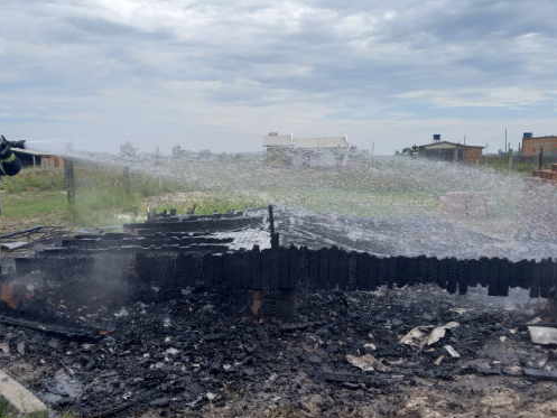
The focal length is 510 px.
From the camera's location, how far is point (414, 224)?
12020 mm

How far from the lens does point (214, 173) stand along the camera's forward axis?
1269 centimetres

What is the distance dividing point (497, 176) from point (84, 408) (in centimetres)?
1954

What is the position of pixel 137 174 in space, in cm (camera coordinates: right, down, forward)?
(-491, -120, 1754)

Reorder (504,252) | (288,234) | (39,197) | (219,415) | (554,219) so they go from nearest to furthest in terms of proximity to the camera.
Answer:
(219,415) → (288,234) → (504,252) → (554,219) → (39,197)

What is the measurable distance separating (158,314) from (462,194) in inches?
440

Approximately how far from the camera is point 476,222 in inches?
545

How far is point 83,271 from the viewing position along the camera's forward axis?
250 inches

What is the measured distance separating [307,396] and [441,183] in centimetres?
1740

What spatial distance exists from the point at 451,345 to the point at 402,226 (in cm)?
648

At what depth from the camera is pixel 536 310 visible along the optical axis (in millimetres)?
6233

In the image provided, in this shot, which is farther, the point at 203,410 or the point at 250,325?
the point at 250,325

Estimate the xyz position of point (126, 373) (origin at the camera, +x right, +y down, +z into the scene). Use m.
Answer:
(-1.42, 1.53, 4.57)

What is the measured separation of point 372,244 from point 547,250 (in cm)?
359

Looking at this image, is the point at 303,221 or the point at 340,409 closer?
the point at 340,409

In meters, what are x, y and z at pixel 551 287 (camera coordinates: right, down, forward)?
(2.98, 0.87, 5.75)

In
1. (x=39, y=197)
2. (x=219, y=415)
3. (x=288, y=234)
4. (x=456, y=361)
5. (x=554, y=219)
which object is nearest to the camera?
(x=219, y=415)

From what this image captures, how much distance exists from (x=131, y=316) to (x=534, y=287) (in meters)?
4.59

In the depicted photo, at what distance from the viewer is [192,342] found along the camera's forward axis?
5180mm

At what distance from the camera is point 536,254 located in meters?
9.58

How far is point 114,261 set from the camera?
6.28 metres

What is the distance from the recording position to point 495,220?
14387 mm

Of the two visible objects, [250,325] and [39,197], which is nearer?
[250,325]
